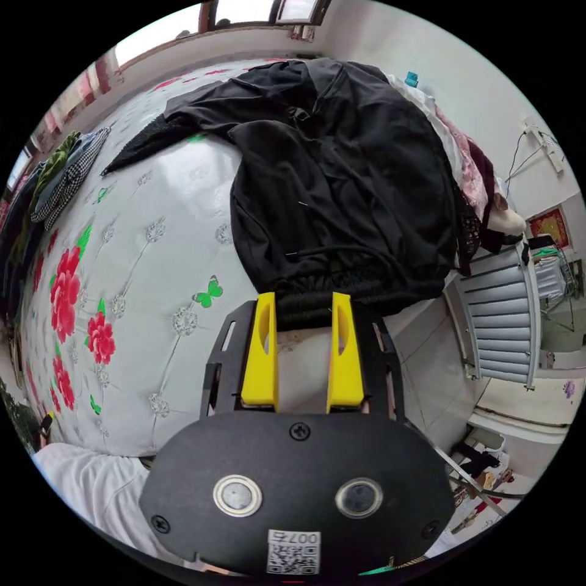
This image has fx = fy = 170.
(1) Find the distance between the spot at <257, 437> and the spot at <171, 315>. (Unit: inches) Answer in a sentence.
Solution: distance from the spot at <257, 437> to the spot at <171, 315> is roughly 6.5 inches
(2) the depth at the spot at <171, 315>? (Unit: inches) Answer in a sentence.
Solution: The spot at <171, 315> has a depth from the camera of 6.1 inches.
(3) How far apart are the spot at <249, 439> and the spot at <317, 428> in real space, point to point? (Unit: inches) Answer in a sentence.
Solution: The segment joining the spot at <249, 439> and the spot at <317, 428> has a length of 0.9 inches.
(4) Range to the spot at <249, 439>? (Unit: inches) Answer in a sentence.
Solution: The distance between the lens and the spot at <249, 439> is 1.7 inches.
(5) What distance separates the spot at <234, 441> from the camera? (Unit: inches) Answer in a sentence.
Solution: Looking through the camera, the spot at <234, 441> is about 1.6 inches away.
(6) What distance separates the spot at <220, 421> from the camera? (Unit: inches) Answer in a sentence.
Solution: From the look of it, the spot at <220, 421> is 1.8 inches from the camera.
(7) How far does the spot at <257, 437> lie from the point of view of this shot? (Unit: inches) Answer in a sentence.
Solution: Seen from the camera, the spot at <257, 437> lies at a depth of 1.7 inches.
